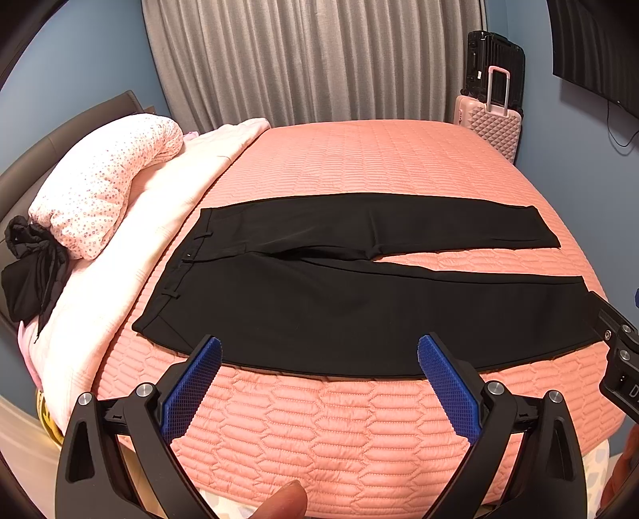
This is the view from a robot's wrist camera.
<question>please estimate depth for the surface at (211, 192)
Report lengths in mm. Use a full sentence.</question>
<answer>From the lens, the surface at (211, 192) is about 729 millimeters away.</answer>
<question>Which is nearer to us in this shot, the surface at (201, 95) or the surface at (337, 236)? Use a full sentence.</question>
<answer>For the surface at (201, 95) versus the surface at (337, 236), closer to the camera is the surface at (337, 236).</answer>
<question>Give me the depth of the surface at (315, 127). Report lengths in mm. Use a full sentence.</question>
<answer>From where the picture was taken, the surface at (315, 127) is about 1103 millimeters away.</answer>
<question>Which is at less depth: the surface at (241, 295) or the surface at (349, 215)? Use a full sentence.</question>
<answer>The surface at (241, 295) and the surface at (349, 215) differ in depth, and the closer of them is the surface at (241, 295).</answer>
